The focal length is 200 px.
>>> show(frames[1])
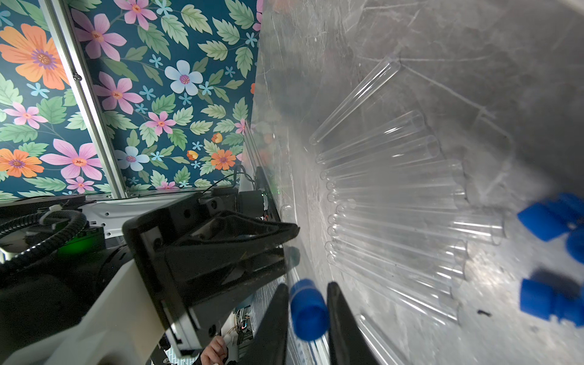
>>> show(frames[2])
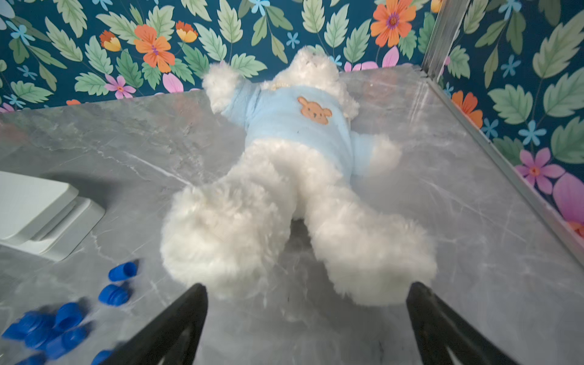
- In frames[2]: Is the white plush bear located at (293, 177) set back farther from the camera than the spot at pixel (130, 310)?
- No.
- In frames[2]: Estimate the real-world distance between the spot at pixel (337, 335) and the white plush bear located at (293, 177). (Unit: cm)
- Approximately 12.8 centimetres.
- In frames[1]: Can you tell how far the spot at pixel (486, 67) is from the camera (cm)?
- Approximately 12.0 centimetres.
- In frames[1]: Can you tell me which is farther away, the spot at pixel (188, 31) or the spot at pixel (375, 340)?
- The spot at pixel (188, 31).
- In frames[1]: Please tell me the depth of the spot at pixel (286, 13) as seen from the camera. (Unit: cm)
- Approximately 36.3 centimetres.
